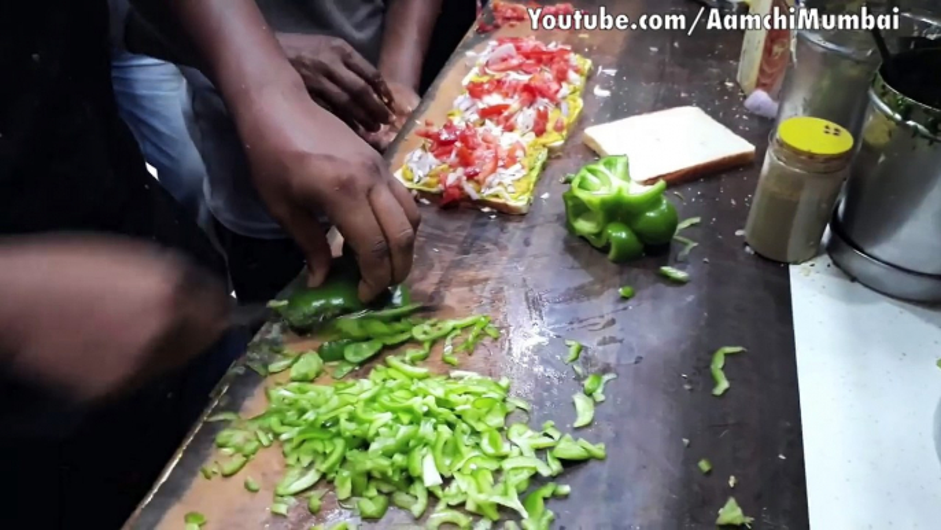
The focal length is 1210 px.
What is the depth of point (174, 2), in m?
0.841
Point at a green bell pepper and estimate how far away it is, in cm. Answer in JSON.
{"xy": [335, 298], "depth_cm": 84.6}
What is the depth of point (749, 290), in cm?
90.8
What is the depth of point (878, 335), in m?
0.879
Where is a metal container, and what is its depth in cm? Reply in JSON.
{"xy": [829, 77], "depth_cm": 96.2}
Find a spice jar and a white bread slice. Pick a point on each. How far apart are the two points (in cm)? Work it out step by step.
Spice jar: pixel (799, 188), depth ≈ 89.5 cm
White bread slice: pixel (671, 144), depth ≈ 104.3 cm
Gap in the image plane ≈ 8.4 cm
Depth gap = 104.3 - 89.5 = 14.8 cm
Distance = sqrt(gap in the image plane^2 + depth gap^2) = sqrt(8.4^2 + 14.8^2) = 17.0 cm
